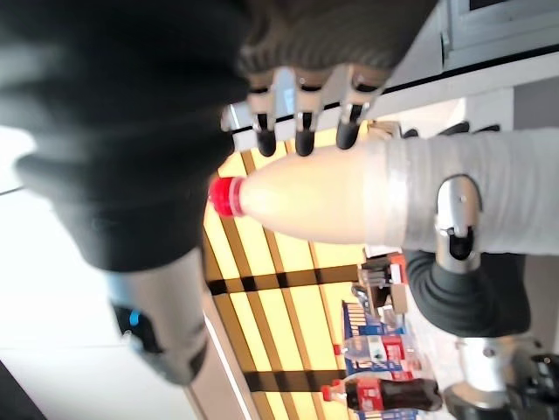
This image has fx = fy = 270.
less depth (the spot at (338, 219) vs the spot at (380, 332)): the spot at (338, 219)
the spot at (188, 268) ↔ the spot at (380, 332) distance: 1.055 m
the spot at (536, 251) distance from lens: 0.161 m
